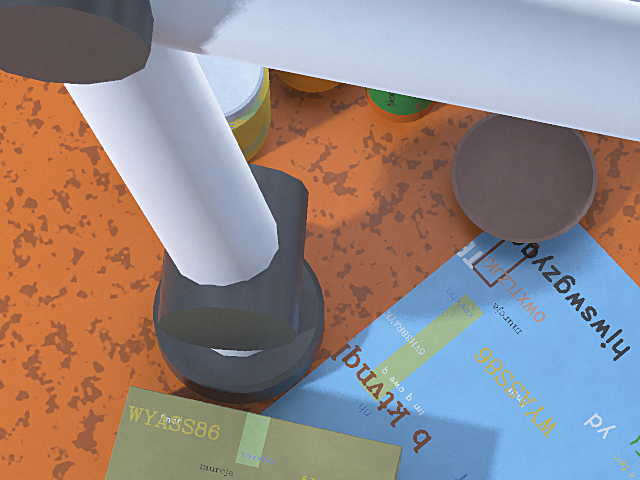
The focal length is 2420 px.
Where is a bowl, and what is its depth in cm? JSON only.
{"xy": [523, 177], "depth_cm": 175.2}
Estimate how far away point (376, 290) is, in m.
1.727
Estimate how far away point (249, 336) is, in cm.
157.9
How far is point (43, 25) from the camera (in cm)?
114.3
